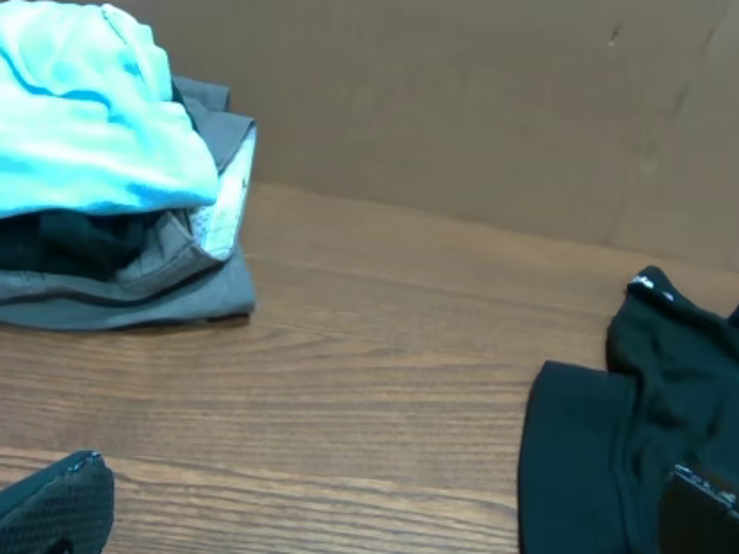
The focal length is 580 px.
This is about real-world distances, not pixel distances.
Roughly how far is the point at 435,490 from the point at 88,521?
0.801 ft

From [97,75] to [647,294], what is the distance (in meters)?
0.487

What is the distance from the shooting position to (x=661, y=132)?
596 millimetres

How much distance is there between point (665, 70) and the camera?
0.562 metres

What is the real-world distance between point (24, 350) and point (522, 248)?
0.456m

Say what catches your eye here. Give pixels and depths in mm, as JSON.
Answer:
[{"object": "brown wall", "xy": [533, 82], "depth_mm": 562}]

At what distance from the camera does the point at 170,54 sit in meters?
0.534

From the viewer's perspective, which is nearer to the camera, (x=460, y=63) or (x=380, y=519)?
(x=380, y=519)

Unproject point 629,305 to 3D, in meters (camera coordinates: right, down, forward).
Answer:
(0.242, 0.027, 0.527)

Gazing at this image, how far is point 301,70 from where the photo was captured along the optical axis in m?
0.546

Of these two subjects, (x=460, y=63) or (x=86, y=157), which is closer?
(x=86, y=157)

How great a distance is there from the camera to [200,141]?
1.182 feet

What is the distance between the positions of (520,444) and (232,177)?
296 mm

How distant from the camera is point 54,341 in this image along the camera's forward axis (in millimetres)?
340

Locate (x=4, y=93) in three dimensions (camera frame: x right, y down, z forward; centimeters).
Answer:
(-20.2, -10.2, 32.7)

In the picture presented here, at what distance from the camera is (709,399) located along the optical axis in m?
0.432

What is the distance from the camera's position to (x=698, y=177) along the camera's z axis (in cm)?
62.5
